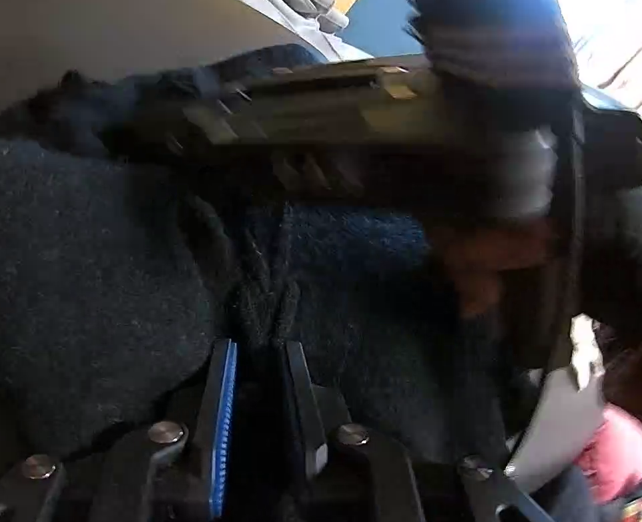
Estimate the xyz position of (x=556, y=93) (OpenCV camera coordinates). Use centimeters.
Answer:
(5.8, -3.8, 8.1)

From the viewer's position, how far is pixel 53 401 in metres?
0.089

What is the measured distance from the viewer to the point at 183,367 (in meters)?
0.116

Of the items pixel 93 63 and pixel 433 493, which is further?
pixel 93 63

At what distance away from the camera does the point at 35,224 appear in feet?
0.319

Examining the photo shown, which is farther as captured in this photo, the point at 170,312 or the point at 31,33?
the point at 31,33

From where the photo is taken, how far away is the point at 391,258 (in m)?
0.182

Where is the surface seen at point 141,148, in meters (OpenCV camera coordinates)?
(-0.065, -0.042, 0.138)

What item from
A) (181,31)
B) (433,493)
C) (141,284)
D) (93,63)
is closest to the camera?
(433,493)

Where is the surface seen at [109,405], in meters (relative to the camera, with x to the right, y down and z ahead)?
(-0.057, 0.041, 0.098)

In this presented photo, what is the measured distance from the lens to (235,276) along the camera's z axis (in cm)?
14.1

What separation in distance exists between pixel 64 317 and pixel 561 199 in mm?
139

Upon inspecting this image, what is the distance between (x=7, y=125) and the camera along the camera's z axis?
0.434ft

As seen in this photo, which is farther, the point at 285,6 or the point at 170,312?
the point at 285,6

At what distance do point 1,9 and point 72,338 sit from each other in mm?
229

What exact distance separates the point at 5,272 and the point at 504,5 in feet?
0.470

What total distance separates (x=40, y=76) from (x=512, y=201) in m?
0.222

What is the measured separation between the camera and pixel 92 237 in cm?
11.0

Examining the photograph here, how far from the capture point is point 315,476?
7.4 centimetres

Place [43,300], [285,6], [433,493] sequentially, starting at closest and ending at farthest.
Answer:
[433,493], [43,300], [285,6]

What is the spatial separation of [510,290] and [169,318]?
0.126 meters

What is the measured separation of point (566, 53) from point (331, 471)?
0.348ft

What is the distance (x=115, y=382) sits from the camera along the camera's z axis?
3.98 inches
